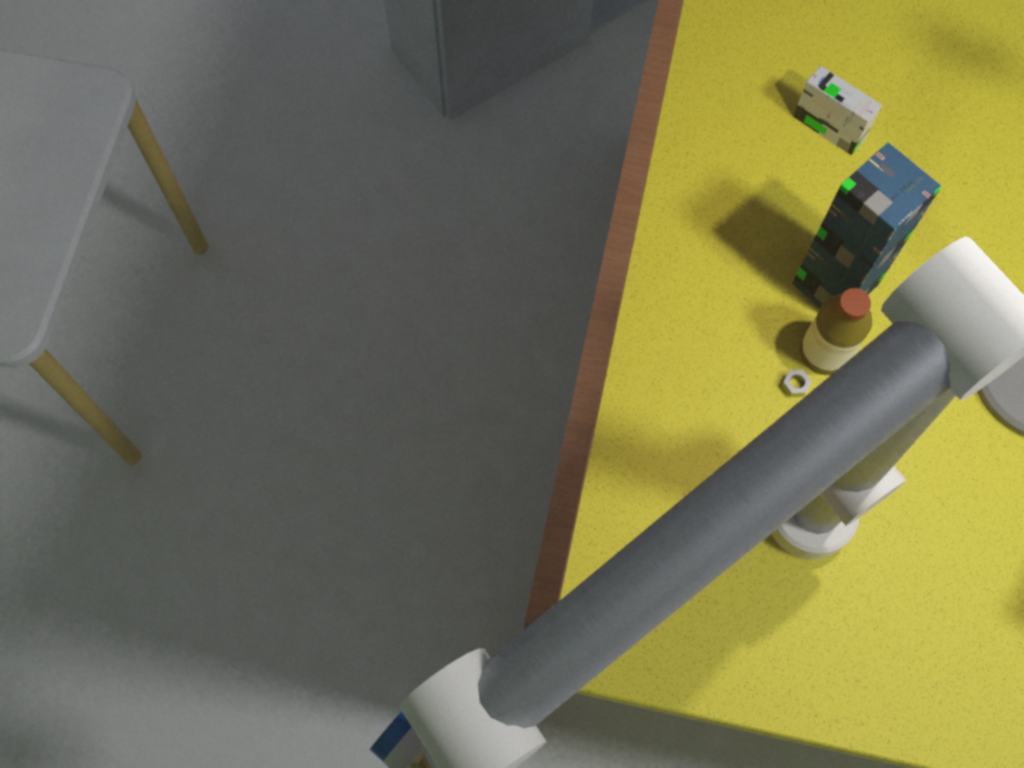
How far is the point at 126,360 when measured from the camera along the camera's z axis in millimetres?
1969

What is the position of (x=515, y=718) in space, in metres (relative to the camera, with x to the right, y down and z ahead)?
(0.002, 0.210, 0.757)

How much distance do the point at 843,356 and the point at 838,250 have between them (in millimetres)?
111

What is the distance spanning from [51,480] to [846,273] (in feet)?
4.210

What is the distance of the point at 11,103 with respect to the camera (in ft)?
5.270

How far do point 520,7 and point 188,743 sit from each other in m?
1.259

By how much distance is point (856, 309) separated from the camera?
1.183 meters

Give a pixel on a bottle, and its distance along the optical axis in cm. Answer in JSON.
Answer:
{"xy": [837, 331], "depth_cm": 120.7}

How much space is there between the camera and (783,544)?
121.2 centimetres

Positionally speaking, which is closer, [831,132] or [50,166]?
[831,132]

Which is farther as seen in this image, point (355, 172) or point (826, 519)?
point (355, 172)

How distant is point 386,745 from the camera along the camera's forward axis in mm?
973

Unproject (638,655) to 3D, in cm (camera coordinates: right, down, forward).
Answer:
(12.5, 26.7, 118.6)

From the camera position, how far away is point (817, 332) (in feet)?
4.046

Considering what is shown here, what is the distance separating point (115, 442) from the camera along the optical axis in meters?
1.805

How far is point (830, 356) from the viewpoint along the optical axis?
124.8 cm

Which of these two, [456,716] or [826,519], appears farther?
[826,519]

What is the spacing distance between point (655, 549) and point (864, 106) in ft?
2.565
